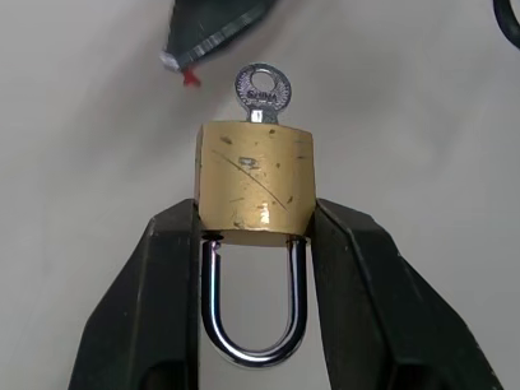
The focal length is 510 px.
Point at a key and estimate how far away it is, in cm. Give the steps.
Position in the image: (260, 89)
Opposite edges: (236, 93), (291, 93)
Size in pixels = 291 - 236 = 55 px
Actual size ~ 1.2 cm
Distance = focal length * actual size / size in pixels = 510 * 1.2 / 55 = 11.1 cm
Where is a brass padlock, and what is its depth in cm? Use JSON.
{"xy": [255, 176], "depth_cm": 9.4}
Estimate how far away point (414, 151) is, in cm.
20.6
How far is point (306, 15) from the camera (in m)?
0.223
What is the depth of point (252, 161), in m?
0.095
